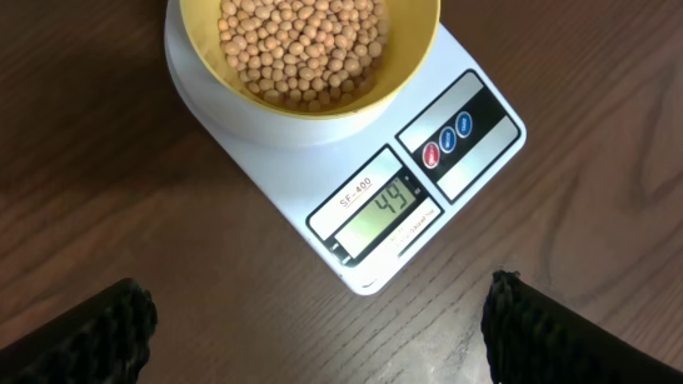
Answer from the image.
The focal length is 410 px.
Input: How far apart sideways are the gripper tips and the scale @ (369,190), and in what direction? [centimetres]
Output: 3 cm right
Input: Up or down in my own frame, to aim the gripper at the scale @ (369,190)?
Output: down
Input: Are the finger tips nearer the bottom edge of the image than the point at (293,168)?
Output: yes
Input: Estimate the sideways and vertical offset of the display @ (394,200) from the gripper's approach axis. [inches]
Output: 2 in right, then 2 in down
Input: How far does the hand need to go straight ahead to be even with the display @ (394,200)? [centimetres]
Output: 14 cm
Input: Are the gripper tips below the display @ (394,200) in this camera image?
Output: yes
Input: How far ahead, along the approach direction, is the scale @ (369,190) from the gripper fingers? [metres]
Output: 0.14 m
